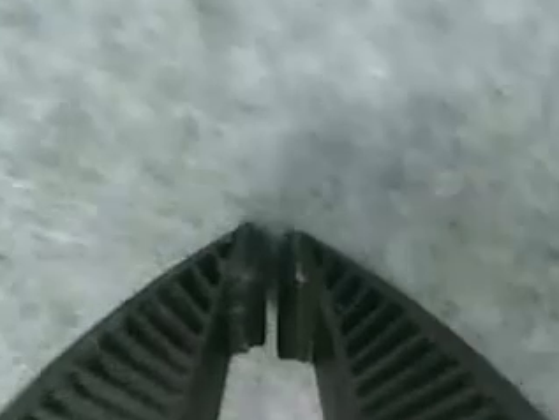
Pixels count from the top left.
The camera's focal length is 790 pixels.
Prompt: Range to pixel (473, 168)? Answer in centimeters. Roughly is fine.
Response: 13 centimeters, roughly.

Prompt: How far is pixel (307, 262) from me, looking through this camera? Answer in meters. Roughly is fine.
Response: It's about 0.12 meters away.

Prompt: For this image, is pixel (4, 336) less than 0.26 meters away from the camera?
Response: Yes.

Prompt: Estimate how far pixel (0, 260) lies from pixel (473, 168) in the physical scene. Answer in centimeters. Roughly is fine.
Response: ~8 centimeters

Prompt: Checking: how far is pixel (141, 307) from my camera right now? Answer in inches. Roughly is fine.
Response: Pixel (141, 307) sits about 4 inches away.

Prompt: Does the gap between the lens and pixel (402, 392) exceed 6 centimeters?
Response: Yes.

